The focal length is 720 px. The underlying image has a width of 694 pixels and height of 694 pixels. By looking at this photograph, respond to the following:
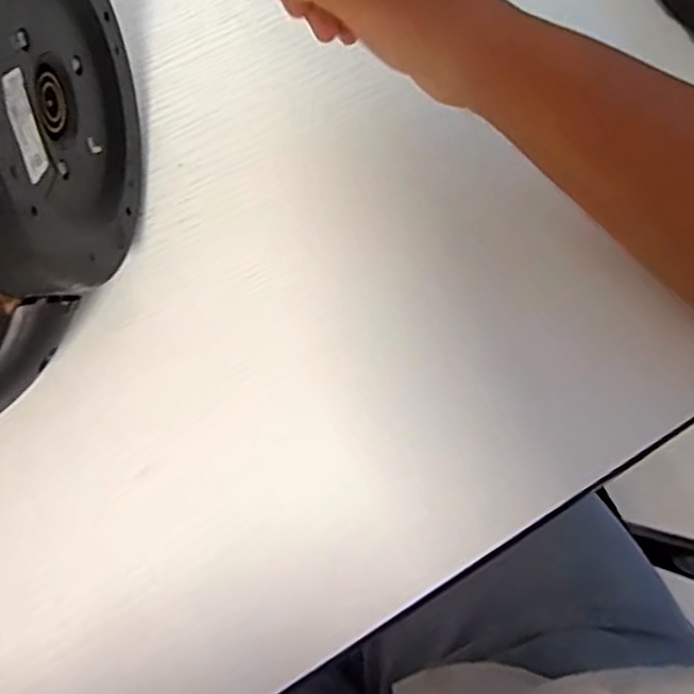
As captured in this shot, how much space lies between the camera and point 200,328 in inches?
13.50

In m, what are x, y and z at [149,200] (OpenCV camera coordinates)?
(-0.100, -0.077, 0.355)

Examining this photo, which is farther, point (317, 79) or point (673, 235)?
point (317, 79)

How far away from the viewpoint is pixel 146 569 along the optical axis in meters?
0.33

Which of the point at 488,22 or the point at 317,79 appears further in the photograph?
the point at 317,79

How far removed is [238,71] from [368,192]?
0.10 m

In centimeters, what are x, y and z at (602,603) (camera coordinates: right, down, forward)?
(15.3, 14.6, 47.3)

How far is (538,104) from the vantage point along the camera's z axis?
27.7cm

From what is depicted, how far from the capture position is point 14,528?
0.32 meters

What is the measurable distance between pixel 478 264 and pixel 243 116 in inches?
5.72

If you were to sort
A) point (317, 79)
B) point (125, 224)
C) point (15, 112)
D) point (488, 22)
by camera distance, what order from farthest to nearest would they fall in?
point (317, 79) > point (125, 224) > point (488, 22) > point (15, 112)

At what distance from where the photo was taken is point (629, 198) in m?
0.29

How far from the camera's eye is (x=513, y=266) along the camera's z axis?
357 millimetres

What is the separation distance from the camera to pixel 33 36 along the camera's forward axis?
0.837ft

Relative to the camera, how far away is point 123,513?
32.7 cm

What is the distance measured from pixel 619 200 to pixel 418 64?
10.1cm

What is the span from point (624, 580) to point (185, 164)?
372 millimetres

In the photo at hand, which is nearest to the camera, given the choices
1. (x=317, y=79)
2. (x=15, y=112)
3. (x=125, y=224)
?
(x=15, y=112)

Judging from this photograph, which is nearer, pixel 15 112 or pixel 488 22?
pixel 15 112

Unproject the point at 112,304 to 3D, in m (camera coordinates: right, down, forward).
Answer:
(-0.111, -0.024, 0.338)

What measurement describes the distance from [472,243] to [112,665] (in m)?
0.24

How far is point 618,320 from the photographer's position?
0.35 metres

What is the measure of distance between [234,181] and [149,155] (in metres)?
0.05
